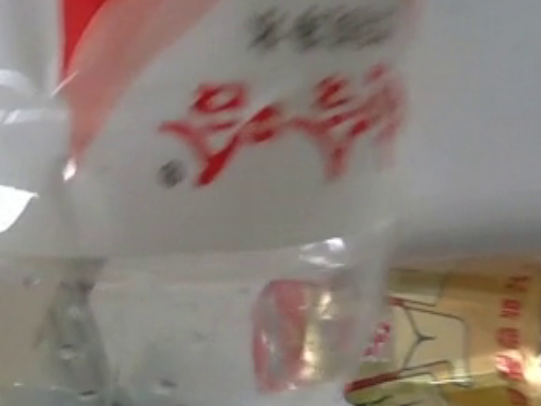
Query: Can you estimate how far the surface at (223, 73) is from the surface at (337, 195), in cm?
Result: 1.7 centimeters
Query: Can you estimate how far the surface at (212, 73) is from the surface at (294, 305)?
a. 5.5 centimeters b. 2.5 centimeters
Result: b.
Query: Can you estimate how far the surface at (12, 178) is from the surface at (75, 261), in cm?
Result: 0.9 centimeters
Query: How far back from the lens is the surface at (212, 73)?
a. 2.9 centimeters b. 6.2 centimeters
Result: b.
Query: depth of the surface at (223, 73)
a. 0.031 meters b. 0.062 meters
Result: b.
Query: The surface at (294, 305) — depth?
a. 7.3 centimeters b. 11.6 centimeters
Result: a.
